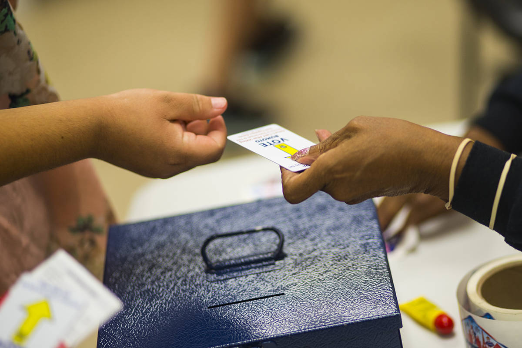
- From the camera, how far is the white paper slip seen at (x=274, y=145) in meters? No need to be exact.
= 0.79
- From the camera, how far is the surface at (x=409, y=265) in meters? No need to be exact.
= 0.91
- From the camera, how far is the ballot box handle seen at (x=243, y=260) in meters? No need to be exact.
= 0.79
